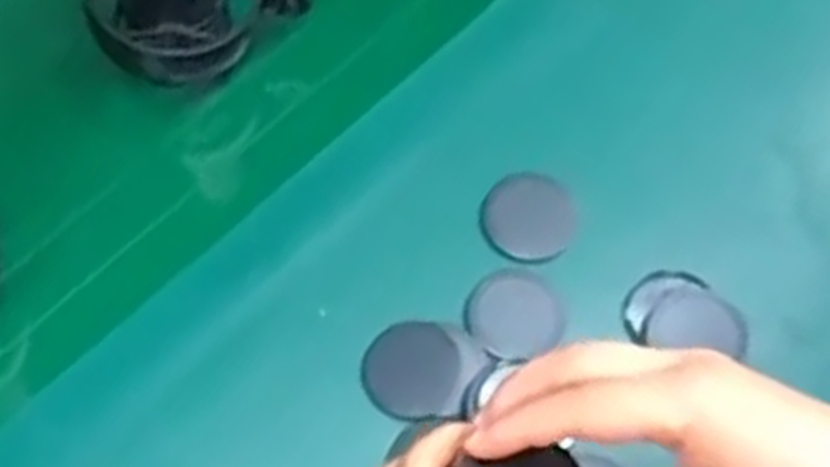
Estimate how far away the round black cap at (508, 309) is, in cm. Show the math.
Endpoints: (463, 317), (565, 317)
Physical size ≈ 5.4 cm
Size in pixels = 565 - 463 = 102 px
Focal length ≈ 1180 px
Depth = focal length · physical size / size in pixels = 1180 · 5.4 / 102 = 62.5 cm
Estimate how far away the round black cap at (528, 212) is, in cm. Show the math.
Endpoints: (478, 217), (578, 217)
Physical size ≈ 5.5 cm
Size in pixels = 578 - 478 = 100 px
Depth = focal length · physical size / size in pixels = 1180 · 5.5 / 100 = 64.9 cm
